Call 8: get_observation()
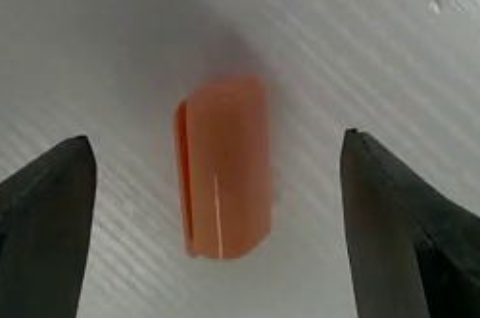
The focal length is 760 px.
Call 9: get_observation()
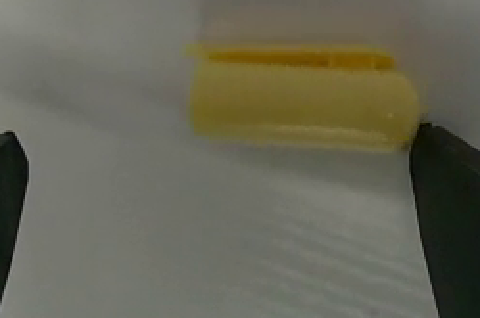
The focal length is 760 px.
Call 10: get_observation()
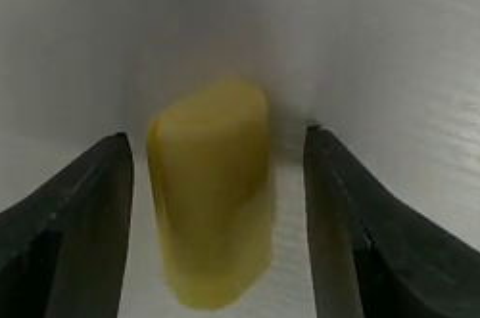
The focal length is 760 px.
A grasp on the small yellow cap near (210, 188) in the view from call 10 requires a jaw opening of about 0.9 in.
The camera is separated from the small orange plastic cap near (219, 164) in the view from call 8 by 6.8 in.
